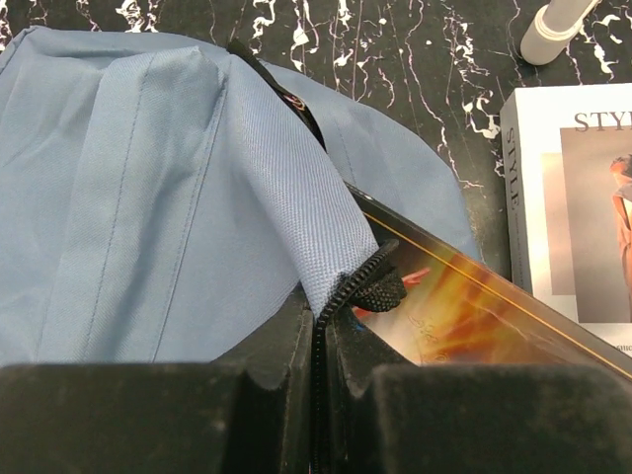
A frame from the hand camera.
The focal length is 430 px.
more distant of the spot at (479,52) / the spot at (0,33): the spot at (0,33)
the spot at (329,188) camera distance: 15.1 cm
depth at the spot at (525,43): 36.3 cm
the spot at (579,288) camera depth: 30.2 cm
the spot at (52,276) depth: 31.4 cm
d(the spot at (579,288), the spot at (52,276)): 38.4 cm
